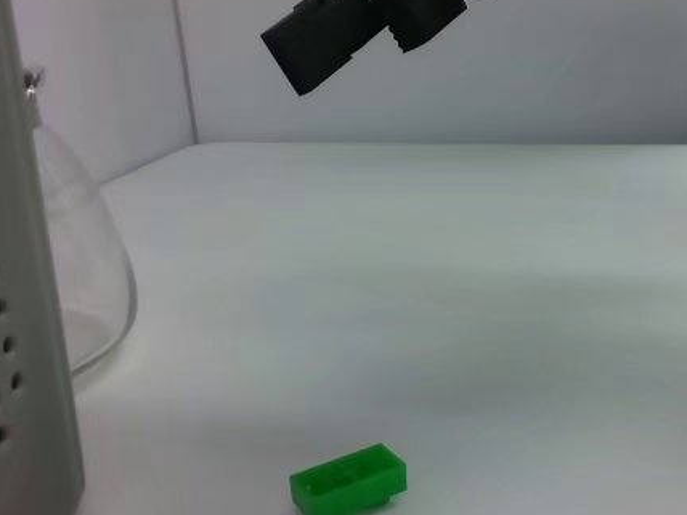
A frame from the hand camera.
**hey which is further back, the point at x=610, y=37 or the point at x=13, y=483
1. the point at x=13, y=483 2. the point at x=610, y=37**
2

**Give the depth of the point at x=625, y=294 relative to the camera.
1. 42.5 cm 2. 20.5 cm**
1

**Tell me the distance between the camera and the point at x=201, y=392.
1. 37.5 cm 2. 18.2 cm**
1

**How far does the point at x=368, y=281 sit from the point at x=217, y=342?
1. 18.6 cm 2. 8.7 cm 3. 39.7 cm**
2

